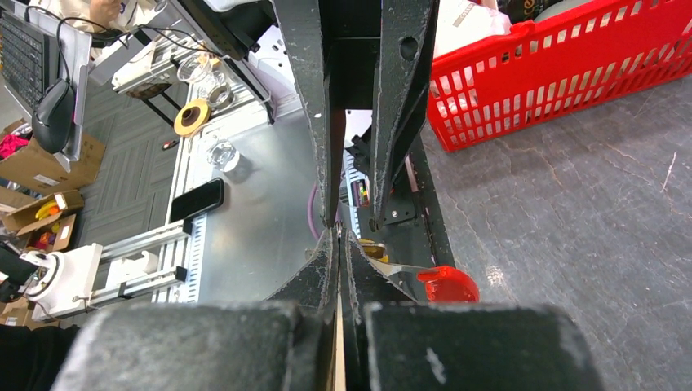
the spot at <514, 157> depth (from camera) (cm) ... 57.8
the spot at <49, 120> depth (from camera) (cm) ... 47.5
the spot at <50, 108> depth (from camera) (cm) ... 47.6
the spot at <570, 115> depth (from camera) (cm) ... 57.3
